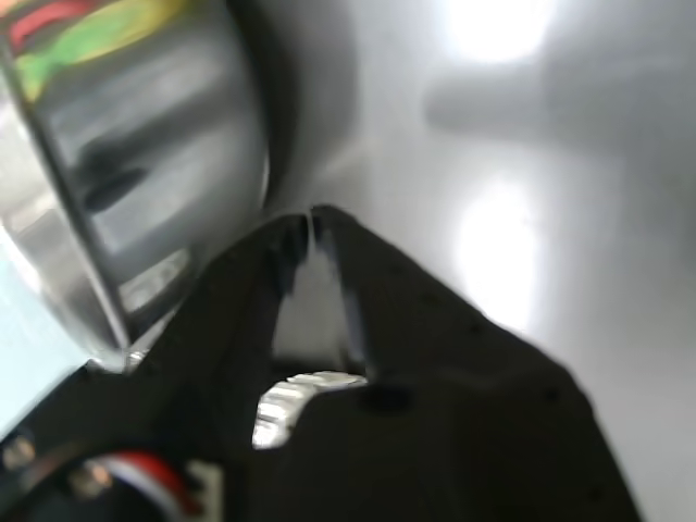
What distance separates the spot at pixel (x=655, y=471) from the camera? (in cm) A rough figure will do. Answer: 17 cm
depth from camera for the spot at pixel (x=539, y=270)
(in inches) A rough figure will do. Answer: 6 in
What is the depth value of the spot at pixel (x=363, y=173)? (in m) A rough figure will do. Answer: 0.18 m
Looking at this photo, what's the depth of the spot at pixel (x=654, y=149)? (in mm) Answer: 109 mm
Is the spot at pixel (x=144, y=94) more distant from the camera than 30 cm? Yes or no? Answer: no
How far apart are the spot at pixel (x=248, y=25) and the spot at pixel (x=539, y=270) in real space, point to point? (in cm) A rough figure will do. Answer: 15 cm
